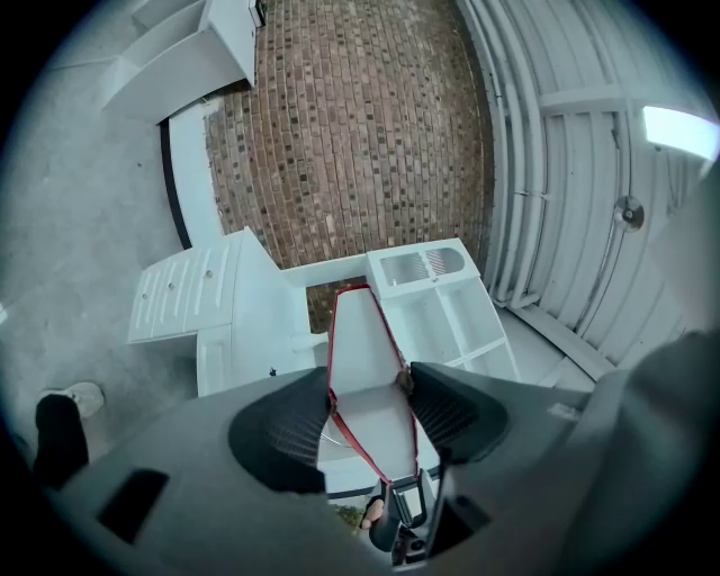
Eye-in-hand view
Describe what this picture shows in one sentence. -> A fisheye view past a gripper shows white furniture with drawers and shelves in front of a brick wall, with a grey floor and a pale ribbed surface with a bright light on either side.
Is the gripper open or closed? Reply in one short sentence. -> The gripper is open.
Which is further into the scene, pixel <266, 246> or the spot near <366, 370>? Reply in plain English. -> Pixel <266, 246> is the more distant one.
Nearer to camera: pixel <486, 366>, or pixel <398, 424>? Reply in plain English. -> It looks like pixel <398, 424> is nearer.
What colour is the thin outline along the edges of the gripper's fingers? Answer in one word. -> Red
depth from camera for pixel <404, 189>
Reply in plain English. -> About 1.081 m.
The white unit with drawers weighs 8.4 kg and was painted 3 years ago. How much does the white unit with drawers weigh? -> The white unit with drawers weighs 8.4 kg.
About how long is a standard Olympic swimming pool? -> 50 metres
